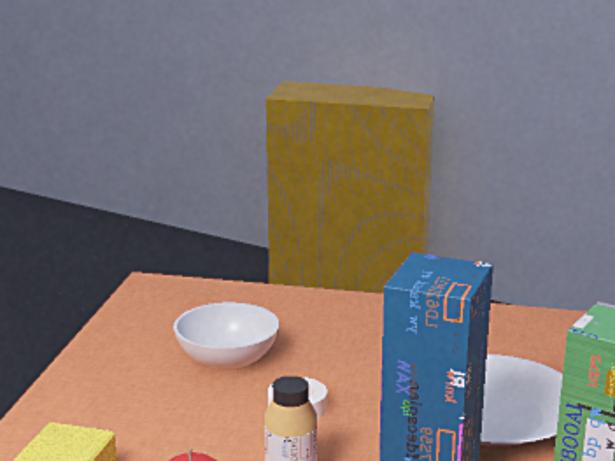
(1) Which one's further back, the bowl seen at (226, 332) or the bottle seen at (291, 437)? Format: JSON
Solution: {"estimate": "bowl"}
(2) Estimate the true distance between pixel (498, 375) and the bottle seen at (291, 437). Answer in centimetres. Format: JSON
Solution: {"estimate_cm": 27.3}
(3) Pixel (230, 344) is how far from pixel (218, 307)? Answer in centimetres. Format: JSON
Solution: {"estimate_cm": 4.1}
